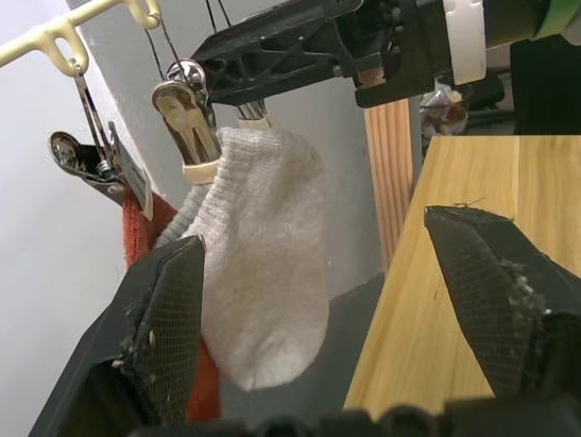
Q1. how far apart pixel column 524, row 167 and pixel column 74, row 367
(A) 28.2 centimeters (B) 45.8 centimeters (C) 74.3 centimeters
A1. B

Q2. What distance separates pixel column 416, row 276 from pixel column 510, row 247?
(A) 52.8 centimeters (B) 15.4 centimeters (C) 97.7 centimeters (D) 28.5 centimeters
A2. D

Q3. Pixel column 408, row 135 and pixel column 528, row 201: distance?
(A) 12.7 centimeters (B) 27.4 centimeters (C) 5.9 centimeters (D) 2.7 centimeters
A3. A

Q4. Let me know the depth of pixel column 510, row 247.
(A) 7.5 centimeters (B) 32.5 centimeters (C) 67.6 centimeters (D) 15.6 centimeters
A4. A

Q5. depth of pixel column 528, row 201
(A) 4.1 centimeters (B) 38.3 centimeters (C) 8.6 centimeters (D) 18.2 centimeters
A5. B

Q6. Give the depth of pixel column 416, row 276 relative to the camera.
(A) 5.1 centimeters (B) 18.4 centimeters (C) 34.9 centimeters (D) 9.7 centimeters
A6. C

